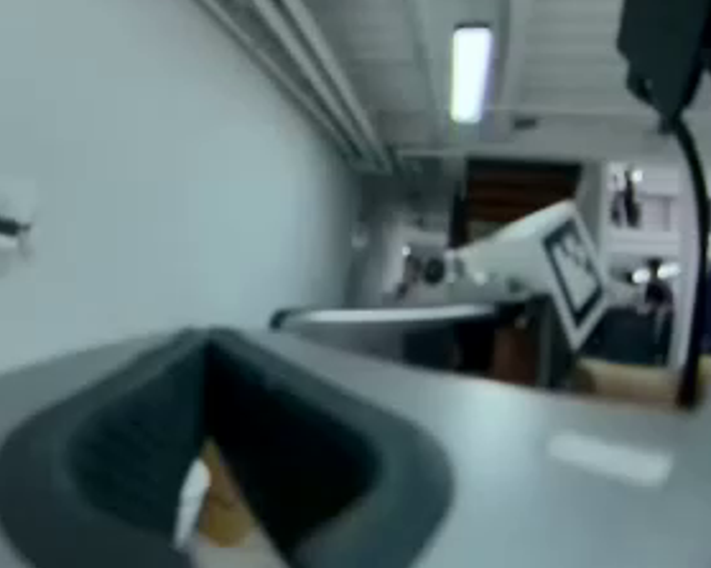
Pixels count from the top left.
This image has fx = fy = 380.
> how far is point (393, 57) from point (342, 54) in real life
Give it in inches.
15.5in
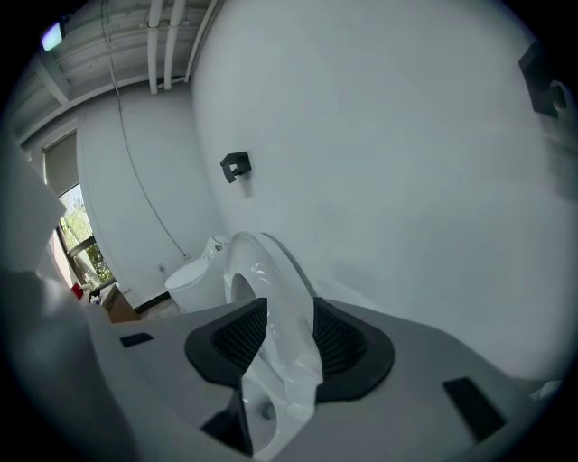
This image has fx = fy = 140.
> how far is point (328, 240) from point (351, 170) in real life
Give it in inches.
9.5in
